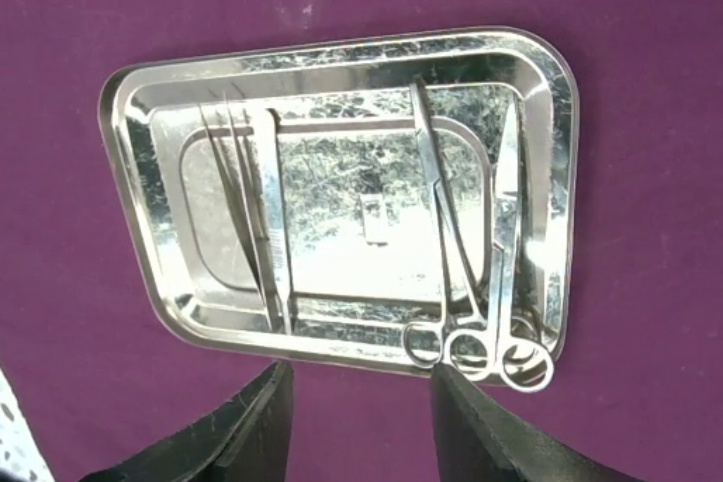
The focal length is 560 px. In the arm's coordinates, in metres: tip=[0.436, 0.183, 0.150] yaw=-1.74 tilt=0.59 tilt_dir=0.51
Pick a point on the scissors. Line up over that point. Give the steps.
Scissors: at (509, 352)
Spot straight below the gripper: (474, 237)
Offset right in the picture ≈ 0.022 m
Offset up in the picture ≈ -0.057 m
Picture right, in the arm's axes = (cos(yaw), sin(yaw)) = (cos(-1.74), sin(-1.74)) = (-0.168, -0.986)
Picture up, in the arm's axes = (-sin(yaw), cos(yaw)) = (0.986, -0.168)
Move = offset right × picture right + offset up × picture up = 0.022 × (-0.168, -0.986) + (-0.057) × (0.986, -0.168) = (-0.060, -0.012) m
Target = tip + move = (0.436, 0.183) + (-0.060, -0.012) = (0.376, 0.171) m
Distance to move = √((-0.060)² + (-0.012)²) = 0.061 m
Lined up before the move (within 0.02 m)? 0.061 ≥ 0.02, so no
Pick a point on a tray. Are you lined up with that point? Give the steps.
Tray: at (365, 278)
Spot straight below the gripper: (474, 237)
Offset right in the picture ≈ -0.057 m
Offset up in the picture ≈ -0.030 m
Picture right, in the arm's axes = (cos(yaw), sin(yaw)) = (cos(-1.74), sin(-1.74)) = (-0.168, -0.986)
Picture up, in the arm's axes = (-sin(yaw), cos(yaw)) = (0.986, -0.168)
Move = offset right × picture right + offset up × picture up = -0.057 × (-0.168, -0.986) + (-0.030) × (0.986, -0.168) = (-0.020, 0.061) m
Target = tip + move = (0.436, 0.183) + (-0.020, 0.061) = (0.416, 0.244) m
Distance to move = √((-0.020)² + 0.061²) = 0.064 m
Lined up (within 0.02 m)? 0.064 ≥ 0.02, so no
